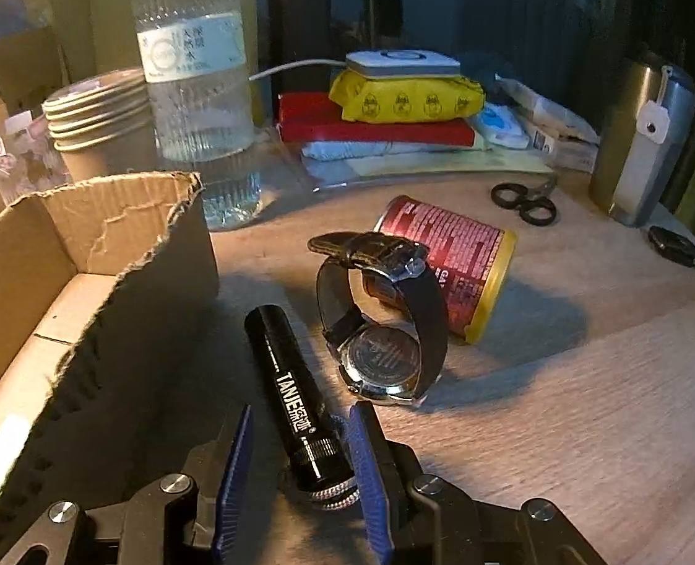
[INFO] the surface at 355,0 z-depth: 39 cm.
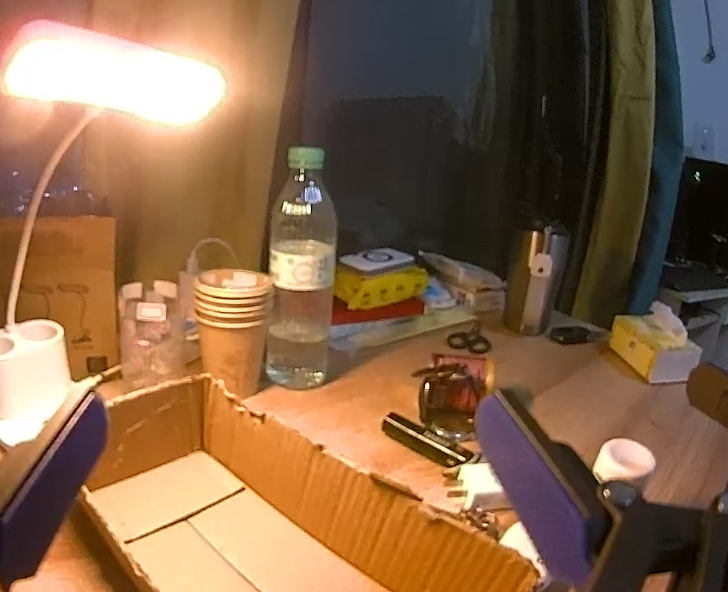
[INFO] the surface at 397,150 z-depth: 86 cm.
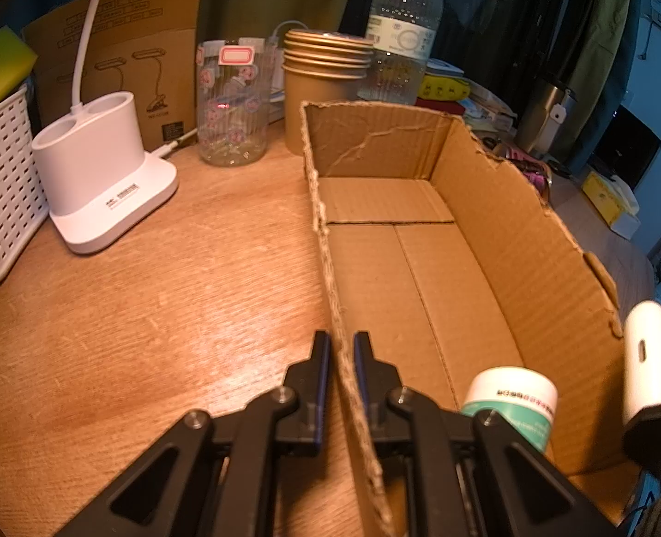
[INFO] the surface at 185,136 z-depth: 22 cm.
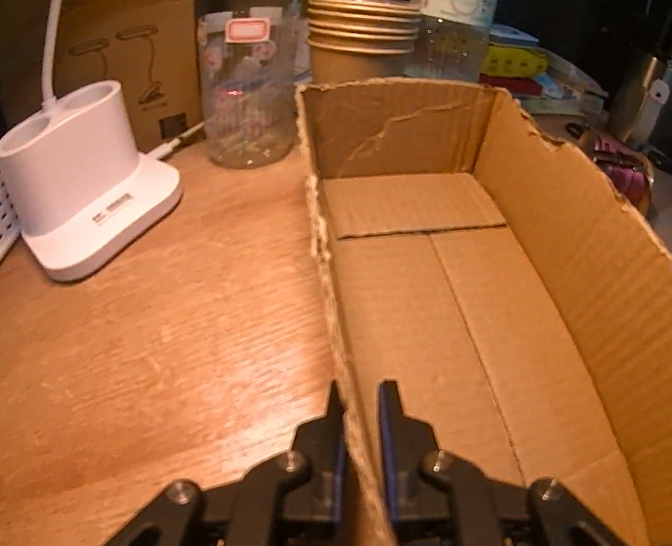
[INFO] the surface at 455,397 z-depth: 13 cm.
